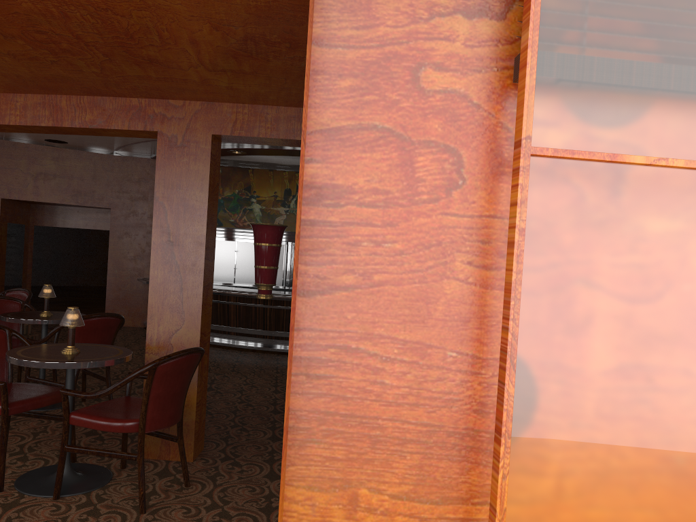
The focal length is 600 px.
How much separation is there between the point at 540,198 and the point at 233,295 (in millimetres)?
9728

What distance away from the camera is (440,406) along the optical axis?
4.34 feet

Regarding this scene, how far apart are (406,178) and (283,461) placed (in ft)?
2.11

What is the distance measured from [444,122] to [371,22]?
0.87ft

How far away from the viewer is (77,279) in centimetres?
2375

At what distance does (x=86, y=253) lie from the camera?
942 inches

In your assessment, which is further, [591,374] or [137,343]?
[137,343]

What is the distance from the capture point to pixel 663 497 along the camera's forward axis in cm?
127

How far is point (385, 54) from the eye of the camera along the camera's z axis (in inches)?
51.0

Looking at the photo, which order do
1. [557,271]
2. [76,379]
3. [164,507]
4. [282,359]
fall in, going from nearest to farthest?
[557,271], [164,507], [76,379], [282,359]

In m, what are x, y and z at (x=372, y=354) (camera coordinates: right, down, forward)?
(0.05, 0.18, 1.31)

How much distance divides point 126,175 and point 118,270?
1994mm

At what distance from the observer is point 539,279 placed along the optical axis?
123cm

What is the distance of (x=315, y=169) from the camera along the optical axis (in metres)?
1.29

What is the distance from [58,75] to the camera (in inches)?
132

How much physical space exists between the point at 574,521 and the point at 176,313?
2960 mm

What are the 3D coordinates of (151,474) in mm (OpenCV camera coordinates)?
(-1155, 1202, 3539)

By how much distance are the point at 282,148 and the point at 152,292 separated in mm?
7110

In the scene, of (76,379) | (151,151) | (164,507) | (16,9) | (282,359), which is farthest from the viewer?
(151,151)

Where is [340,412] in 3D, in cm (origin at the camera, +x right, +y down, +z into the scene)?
(-2, 31, 131)

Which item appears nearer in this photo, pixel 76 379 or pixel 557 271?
pixel 557 271

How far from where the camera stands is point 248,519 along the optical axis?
3021 millimetres

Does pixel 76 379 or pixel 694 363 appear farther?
pixel 76 379
